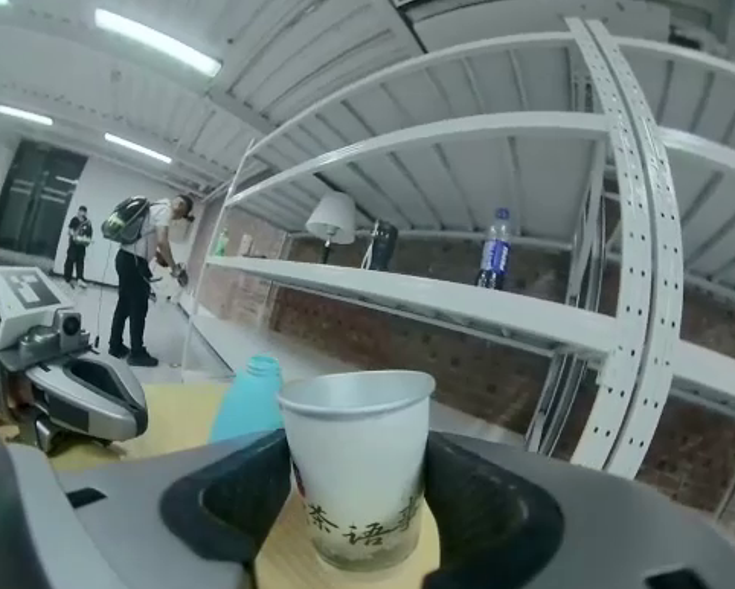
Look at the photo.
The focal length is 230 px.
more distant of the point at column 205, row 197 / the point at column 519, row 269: the point at column 205, row 197
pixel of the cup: column 357, row 461
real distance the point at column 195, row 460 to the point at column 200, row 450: 8 mm
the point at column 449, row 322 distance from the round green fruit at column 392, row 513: not in view
